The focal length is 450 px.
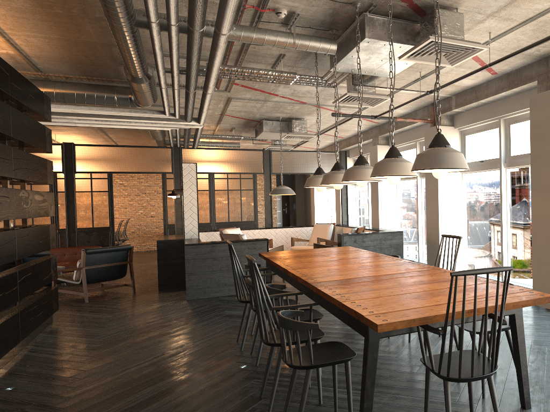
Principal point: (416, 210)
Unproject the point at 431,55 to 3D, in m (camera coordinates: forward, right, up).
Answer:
(4.12, 0.13, 1.43)

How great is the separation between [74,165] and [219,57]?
7507 millimetres

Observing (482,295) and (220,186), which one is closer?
(482,295)

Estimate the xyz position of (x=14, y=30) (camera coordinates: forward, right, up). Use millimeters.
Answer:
(4277, -3853, 1722)

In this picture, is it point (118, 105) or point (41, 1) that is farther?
point (118, 105)

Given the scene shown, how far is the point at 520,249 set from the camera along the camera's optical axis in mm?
6764

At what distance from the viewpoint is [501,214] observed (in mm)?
6984

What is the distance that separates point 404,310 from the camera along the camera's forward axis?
94.3 inches

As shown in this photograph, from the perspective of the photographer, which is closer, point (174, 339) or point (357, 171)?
point (357, 171)

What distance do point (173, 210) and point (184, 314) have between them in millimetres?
6297

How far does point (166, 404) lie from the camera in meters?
3.11

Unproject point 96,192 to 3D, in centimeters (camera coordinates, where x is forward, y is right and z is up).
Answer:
(1032, -740, 41)

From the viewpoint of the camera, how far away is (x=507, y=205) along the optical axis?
6981 mm

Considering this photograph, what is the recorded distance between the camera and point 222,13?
10.2 feet

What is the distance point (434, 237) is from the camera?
795 centimetres

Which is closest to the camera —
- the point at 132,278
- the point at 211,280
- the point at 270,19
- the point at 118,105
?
the point at 270,19

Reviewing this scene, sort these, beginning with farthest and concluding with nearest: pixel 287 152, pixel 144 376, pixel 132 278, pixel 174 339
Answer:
1. pixel 287 152
2. pixel 132 278
3. pixel 174 339
4. pixel 144 376

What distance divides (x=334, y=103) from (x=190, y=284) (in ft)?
11.1

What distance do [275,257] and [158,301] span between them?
2.83 metres

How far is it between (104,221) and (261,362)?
886cm

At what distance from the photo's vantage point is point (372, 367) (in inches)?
94.1

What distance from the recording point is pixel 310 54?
17.0 feet

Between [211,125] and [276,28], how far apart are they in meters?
6.03
